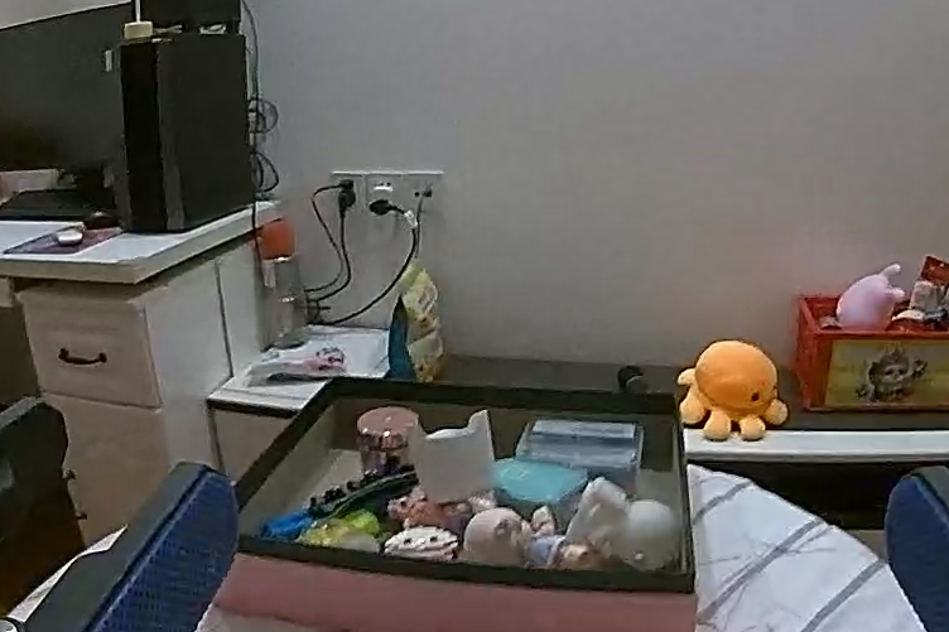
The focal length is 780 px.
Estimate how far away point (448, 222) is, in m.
1.563
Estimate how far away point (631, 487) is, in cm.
52.8
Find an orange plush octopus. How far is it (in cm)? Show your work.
Location: (730, 392)
Edges: (684, 390), (775, 390)
Size in pixels = 775 - 684 = 91 px
Physical size ≈ 15.6 cm
Depth = focal length · physical size / size in pixels = 780 · 15.6 / 91 = 133.7 cm
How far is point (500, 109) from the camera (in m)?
1.498
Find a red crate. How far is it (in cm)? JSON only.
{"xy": [848, 370], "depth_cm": 130.1}
